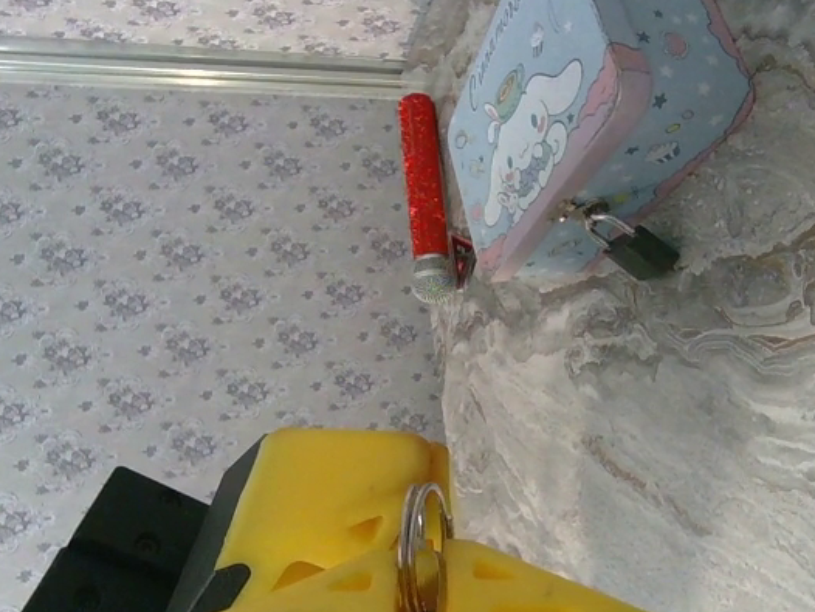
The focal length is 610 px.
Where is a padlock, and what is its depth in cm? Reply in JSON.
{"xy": [639, 253], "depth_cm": 32.8}
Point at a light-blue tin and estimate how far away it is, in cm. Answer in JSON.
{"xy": [608, 82], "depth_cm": 25.9}
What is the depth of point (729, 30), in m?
0.285
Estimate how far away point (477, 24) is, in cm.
55.5
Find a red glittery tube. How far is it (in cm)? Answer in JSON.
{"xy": [419, 121], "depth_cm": 66.0}
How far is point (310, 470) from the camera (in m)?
0.114
